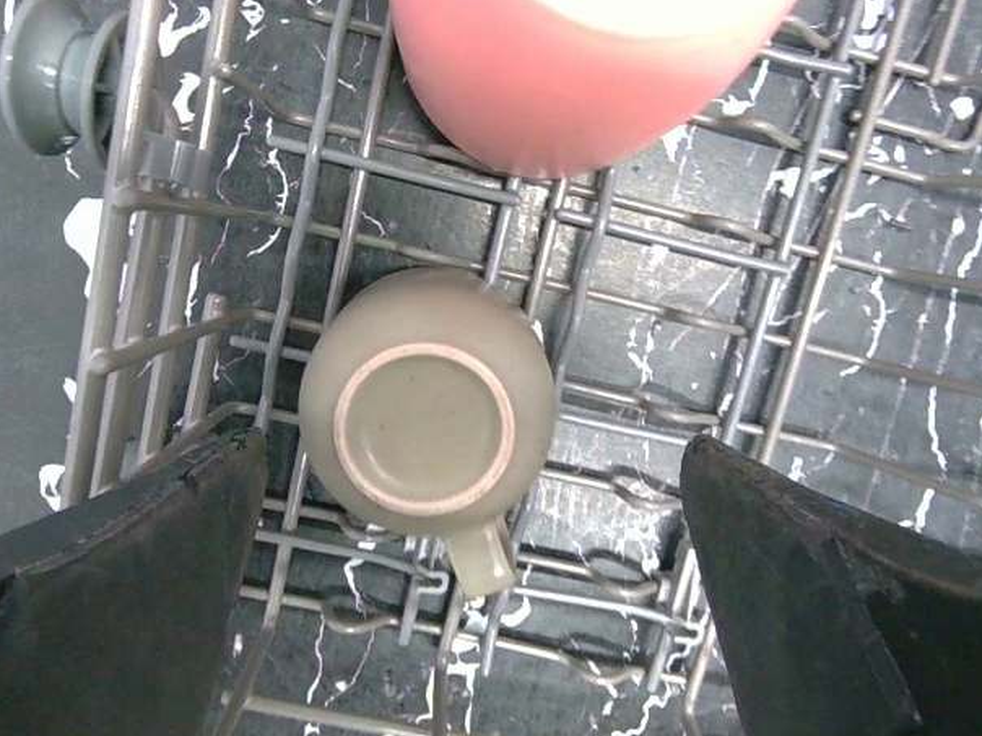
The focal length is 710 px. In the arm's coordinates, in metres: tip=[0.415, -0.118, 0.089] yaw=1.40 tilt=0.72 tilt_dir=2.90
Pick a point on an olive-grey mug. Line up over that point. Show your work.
Olive-grey mug: pixel (426, 408)
Spot straight below the gripper: (469, 442)
Error right in the picture ≈ -0.010 m
Error up in the picture ≈ 0.008 m
Picture right, in the arm's axes = (cos(yaw), sin(yaw)) = (cos(1.40), sin(1.40)) = (0.170, 0.985)
Picture up, in the arm's axes = (-sin(yaw), cos(yaw)) = (-0.985, 0.170)
Move = error right × picture right + error up × picture up = -0.010 × (0.170, 0.985) + 0.008 × (-0.985, 0.170) = (-0.010, -0.008) m
New position = tip + move = (0.415, -0.118) + (-0.010, -0.008) = (0.405, -0.126) m
Length of the move = √((-0.010)² + (-0.008)²) = 0.013 m
Lined up already (within 0.02 m)? 0.013 < 0.02, so yes
